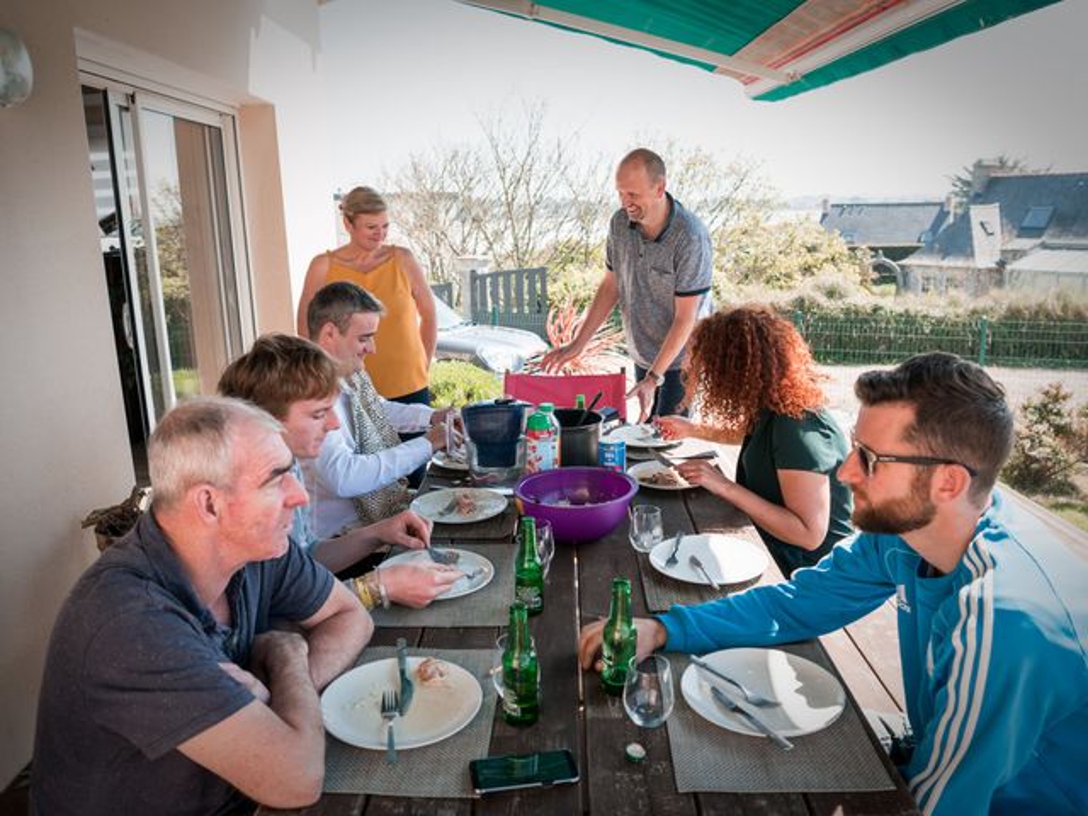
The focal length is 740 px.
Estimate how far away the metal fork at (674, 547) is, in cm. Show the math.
Edge pixels: (678, 532), (670, 566)
Real span ≈ 8.4 cm
Span in the image = √((678 - 670)² + (566 - 532)²) = 35 px
Distance = focal length × real span / span in the image = 740 × 8.4 / 35 = 177.6 cm
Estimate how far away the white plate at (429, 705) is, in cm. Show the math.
Edge pixels: (321, 702), (482, 702)
Real span ≈ 26.9 cm
Span in the image = 482 - 321 = 161 px
Distance = focal length × real span / span in the image = 740 × 26.9 / 161 = 123.6 cm
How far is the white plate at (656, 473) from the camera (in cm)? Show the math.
Edge pixels: (629, 475), (688, 482)
Real span ≈ 20.2 cm
Span in the image = √((688 - 629)² + (482 - 475)²) = 59 px
Distance = focal length × real span / span in the image = 740 × 20.2 / 59 = 253.4 cm
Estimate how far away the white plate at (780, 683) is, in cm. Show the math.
Edge pixels: (680, 691), (846, 695)
Real span ≈ 28.4 cm
Span in the image = √((846 - 680)² + (695 - 691)²) = 166 px
Distance = focal length × real span / span in the image = 740 × 28.4 / 166 = 126.6 cm
